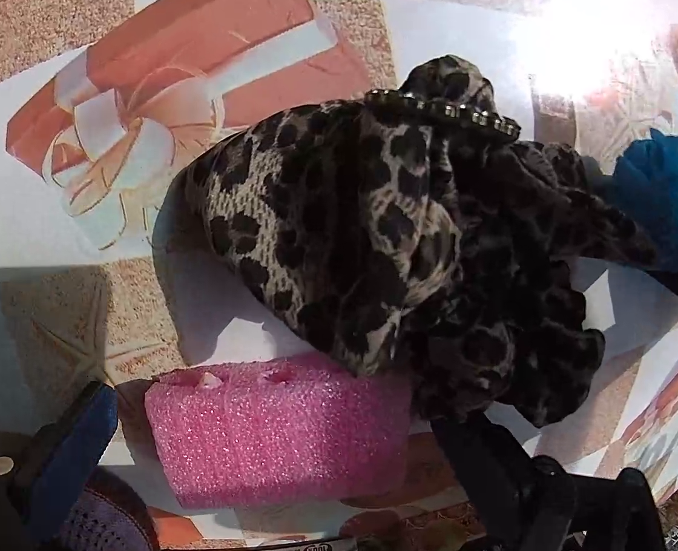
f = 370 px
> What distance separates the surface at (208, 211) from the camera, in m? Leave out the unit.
0.072
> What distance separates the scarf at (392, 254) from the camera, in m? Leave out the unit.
0.060
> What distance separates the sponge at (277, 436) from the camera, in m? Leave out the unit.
0.089
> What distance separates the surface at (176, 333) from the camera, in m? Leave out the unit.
0.097
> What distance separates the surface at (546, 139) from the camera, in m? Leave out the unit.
0.098
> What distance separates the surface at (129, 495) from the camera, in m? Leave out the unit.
0.106
